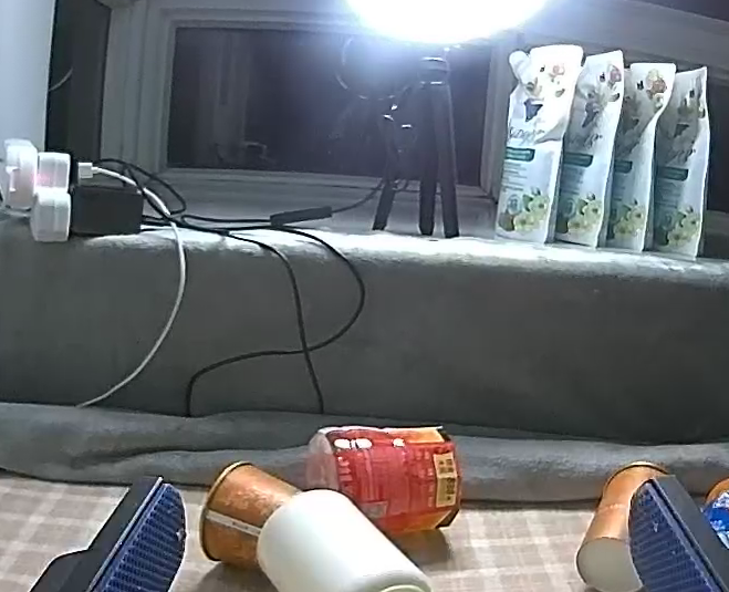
Q: Could you estimate how far the white cup at pixel <347, 591> is from the camera? No need to be exact. Write numbers in words.
A: three hundred twenty-five millimetres
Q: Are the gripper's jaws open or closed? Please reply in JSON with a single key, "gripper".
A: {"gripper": "open"}
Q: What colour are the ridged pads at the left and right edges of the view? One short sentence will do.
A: The ridged pads are blue.
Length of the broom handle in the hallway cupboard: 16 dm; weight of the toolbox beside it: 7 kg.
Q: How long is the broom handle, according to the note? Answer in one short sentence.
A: The broom handle is 16 dm long.
Q: Estimate the extra distance from the camera to the spot at <503, 495> compared with the spot at <612, 527>. No need to be exact. Write numbers in words.
A: one hundred twenty-two millimetres
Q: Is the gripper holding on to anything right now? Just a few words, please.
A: No, nothing.
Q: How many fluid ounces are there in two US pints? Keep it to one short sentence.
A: There are 32 US fluid ounces in two US pints.
Q: Is the spot at <37, 85> in excess of 430 millimetres from the lens?
A: yes
Q: distance camera the spot at <198, 577>
No need to be exact. Write numbers in words.
A: four hundred thirteen millimetres
